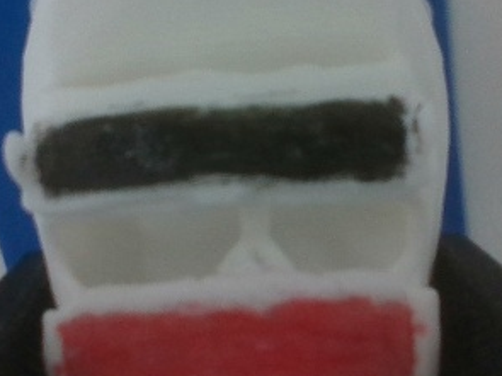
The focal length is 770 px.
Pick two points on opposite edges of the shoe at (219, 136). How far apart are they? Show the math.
Actual size ≈ 9.3 cm
Edges: (7, 136), (448, 136)
Size in pixels = 448 - 7 = 441 px
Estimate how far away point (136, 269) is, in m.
0.101
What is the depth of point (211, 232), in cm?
10.0
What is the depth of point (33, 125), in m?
0.099
